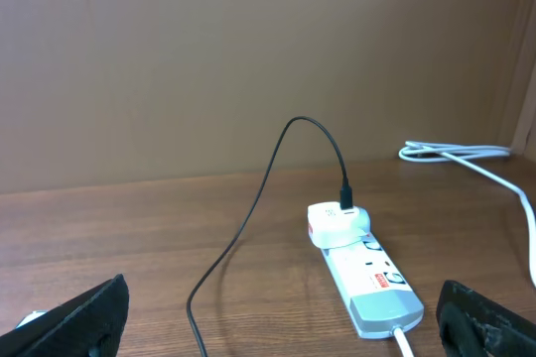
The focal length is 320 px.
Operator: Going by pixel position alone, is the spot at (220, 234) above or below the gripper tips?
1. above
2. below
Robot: 1
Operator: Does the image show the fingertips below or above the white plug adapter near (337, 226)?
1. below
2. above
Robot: 1
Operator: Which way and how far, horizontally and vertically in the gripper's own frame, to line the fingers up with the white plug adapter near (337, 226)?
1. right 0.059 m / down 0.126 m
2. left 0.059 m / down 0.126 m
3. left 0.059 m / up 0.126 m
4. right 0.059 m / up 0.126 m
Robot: 1
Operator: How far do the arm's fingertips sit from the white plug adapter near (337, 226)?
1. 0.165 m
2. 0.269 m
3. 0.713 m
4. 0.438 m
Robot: 2
